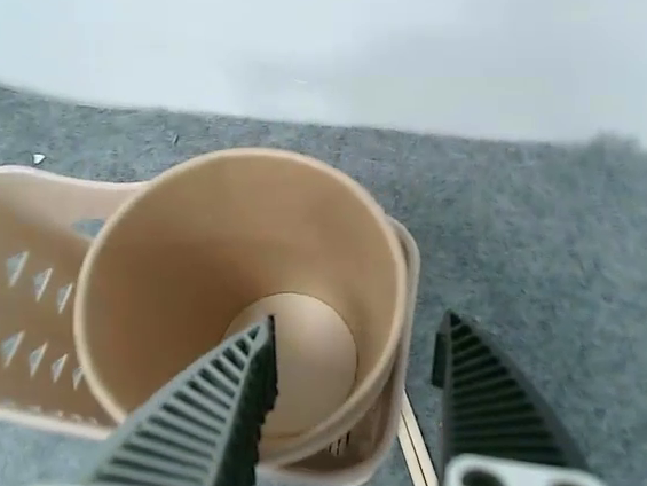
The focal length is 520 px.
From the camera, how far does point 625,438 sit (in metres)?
0.259

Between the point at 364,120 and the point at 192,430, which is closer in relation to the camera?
the point at 192,430

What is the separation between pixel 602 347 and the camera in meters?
0.277

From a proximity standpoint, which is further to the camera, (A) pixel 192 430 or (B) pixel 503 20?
(B) pixel 503 20

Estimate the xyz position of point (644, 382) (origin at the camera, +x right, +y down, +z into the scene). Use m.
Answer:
(0.167, 0.072, 0.267)

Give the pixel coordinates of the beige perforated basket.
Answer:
(14, 300)

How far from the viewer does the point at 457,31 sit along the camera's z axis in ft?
0.921

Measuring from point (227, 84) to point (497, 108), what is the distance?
0.180m

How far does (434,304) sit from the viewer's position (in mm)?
295

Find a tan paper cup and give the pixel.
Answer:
(253, 230)

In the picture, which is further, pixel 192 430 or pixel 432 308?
pixel 432 308

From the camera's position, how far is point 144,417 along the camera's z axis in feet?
0.296

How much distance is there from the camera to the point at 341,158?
13.00 inches

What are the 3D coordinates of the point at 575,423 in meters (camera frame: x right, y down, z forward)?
(0.132, 0.095, 0.270)

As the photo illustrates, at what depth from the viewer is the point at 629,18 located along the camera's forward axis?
253 mm

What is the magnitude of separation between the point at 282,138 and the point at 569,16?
17.8cm

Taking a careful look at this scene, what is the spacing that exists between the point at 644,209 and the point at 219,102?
0.932 feet

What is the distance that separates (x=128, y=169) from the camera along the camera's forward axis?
0.346 meters

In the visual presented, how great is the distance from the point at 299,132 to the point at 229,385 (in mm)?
261
